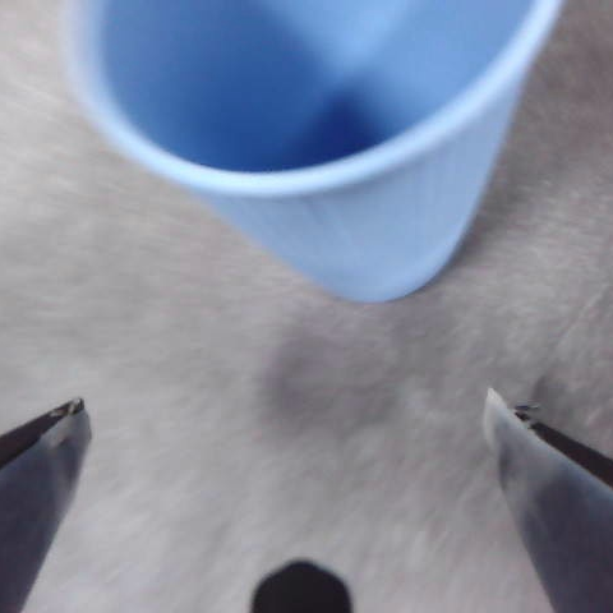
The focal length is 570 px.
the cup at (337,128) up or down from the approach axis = up
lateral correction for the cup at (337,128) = right
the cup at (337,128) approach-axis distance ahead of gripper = 7 centimeters
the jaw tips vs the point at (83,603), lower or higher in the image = higher
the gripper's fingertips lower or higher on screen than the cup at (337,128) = lower
